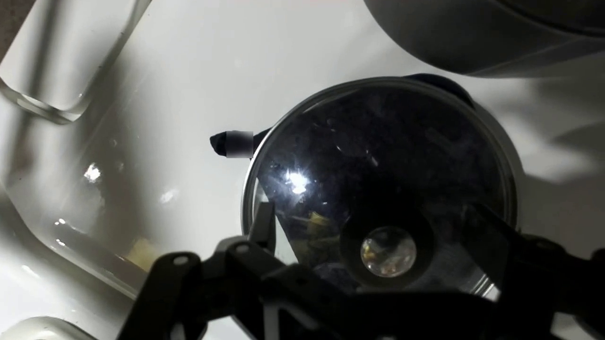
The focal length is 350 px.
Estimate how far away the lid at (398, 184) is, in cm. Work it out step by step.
Physical span ≈ 18.4 cm
Opposite edges: (246, 182), (513, 186)
Span in the image = √((513 − 246)² + (186 − 182)²) = 267 px
Depth = focal length × physical span ÷ span in the image = 350 × 18.4 ÷ 267 = 24.1 cm
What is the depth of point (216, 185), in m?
0.254
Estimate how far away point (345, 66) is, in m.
0.243
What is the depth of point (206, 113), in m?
0.249
